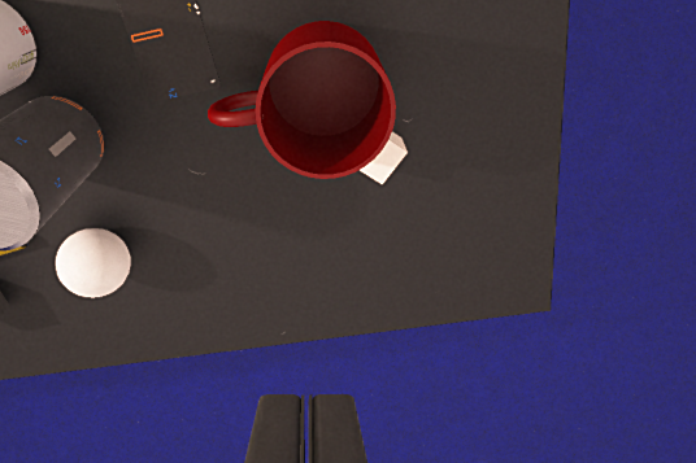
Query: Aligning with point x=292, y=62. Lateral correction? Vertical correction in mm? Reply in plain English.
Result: Move the gripper 12mm left and 24mm up.
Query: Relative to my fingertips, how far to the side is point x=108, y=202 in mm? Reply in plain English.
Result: 168mm left or so.
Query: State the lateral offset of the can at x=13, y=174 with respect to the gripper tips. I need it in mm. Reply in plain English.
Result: Roughly 168mm left.
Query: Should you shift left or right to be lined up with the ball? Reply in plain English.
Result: The answer is left.
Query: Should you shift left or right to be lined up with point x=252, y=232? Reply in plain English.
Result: Left, as far as I can tell.
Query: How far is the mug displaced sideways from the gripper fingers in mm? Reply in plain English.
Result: 7mm right, approximately.
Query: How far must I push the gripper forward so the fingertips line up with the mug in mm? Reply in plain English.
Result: The mug is 317mm ahead.
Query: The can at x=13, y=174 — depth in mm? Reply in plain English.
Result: Its depth is about 309mm.
